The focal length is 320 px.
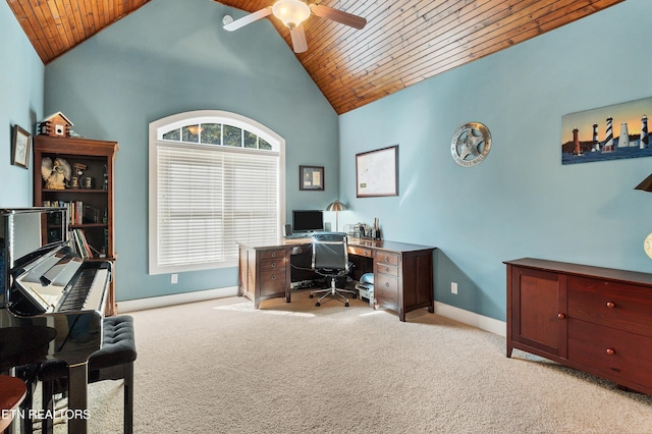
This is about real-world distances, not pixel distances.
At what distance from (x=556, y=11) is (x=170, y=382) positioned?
4.14 m

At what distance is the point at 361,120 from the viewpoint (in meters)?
4.89

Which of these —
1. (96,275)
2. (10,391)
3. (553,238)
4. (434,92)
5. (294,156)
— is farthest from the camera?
(294,156)

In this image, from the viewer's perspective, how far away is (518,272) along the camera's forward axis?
2594mm

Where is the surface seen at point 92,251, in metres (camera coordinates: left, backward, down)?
(2.42, -3.32, 0.35)

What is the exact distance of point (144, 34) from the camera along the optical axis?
388 centimetres

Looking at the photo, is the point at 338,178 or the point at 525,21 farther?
the point at 338,178

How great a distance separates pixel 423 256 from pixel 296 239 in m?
1.78

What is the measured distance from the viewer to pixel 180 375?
94.7 inches

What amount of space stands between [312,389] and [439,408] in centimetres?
83

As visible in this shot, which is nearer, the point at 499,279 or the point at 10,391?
the point at 10,391

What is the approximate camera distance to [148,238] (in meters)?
3.95

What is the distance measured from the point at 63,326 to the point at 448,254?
339 cm

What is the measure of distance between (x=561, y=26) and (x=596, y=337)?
246 centimetres

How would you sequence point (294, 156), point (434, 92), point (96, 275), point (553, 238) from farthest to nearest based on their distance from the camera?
point (294, 156) > point (434, 92) > point (553, 238) > point (96, 275)

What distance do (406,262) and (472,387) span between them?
1.49m

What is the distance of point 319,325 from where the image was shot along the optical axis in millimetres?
3398

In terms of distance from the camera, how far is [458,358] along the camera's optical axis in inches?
105

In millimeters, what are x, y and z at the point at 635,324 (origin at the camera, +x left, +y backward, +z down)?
(-1940, -2010, 674)

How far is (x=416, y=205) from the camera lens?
13.2 feet

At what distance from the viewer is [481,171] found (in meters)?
3.30

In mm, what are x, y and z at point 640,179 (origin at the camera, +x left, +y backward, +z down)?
(-2263, -2307, -268)
